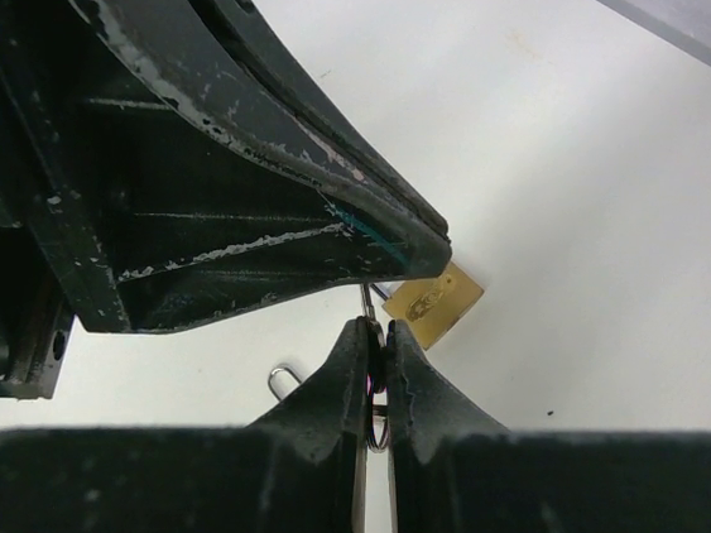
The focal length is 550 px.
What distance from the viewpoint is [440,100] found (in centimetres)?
51.3

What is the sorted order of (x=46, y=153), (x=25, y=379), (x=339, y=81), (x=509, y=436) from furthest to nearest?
(x=339, y=81), (x=25, y=379), (x=46, y=153), (x=509, y=436)

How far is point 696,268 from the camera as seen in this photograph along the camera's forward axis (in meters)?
0.422

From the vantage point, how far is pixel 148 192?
109 millimetres

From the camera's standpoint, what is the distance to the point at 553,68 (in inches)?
20.00

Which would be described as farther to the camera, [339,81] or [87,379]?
[339,81]

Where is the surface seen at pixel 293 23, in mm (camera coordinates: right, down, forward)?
(-64, -253, 572)

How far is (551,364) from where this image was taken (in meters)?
0.413

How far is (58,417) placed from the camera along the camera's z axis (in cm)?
45.6

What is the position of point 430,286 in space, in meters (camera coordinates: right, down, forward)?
(0.060, 0.016, 0.434)

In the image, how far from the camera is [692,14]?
50.1cm

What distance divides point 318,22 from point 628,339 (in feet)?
1.400

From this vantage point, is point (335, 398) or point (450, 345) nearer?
point (335, 398)

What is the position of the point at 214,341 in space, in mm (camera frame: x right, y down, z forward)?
(-117, 63, 460)

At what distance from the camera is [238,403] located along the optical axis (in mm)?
439

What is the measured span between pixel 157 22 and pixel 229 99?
0.016m

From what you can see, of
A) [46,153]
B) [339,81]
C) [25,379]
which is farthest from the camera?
[339,81]

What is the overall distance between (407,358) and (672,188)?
434 millimetres

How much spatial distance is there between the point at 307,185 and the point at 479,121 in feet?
1.409

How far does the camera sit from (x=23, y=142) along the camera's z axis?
0.078 m

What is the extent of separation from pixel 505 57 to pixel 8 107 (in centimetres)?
51.9

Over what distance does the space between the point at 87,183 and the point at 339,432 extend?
56 millimetres
